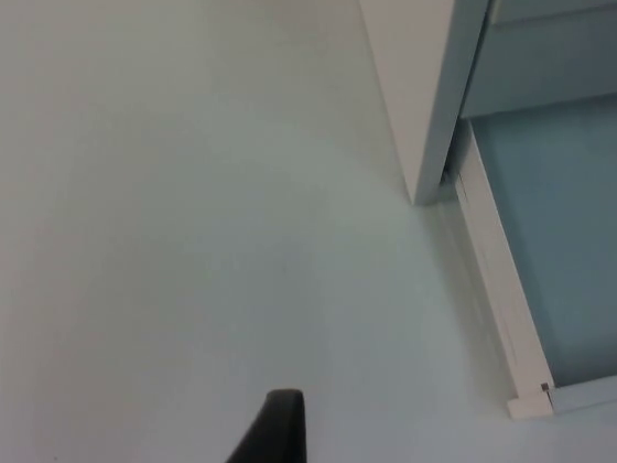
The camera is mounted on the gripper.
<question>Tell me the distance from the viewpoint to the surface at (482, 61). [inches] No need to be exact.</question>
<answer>13 inches</answer>
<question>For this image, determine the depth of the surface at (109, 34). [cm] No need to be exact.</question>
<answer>53 centimeters</answer>
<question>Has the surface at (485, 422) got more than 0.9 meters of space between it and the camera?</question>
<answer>no</answer>
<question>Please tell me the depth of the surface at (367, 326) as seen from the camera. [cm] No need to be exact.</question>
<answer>42 centimeters</answer>
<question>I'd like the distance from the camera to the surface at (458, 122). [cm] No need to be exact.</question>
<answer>38 centimeters</answer>
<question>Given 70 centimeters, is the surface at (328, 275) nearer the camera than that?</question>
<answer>yes</answer>
